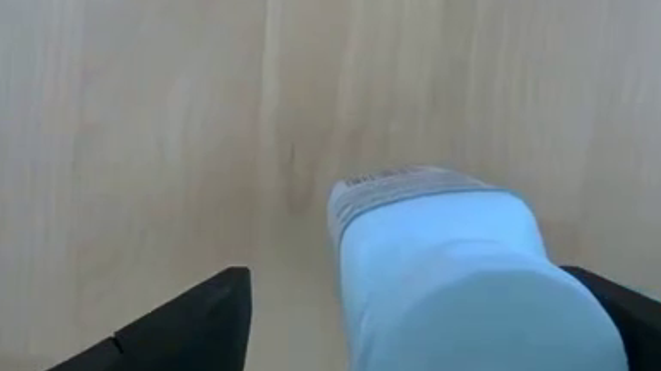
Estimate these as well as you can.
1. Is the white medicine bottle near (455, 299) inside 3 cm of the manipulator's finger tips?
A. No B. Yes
A.
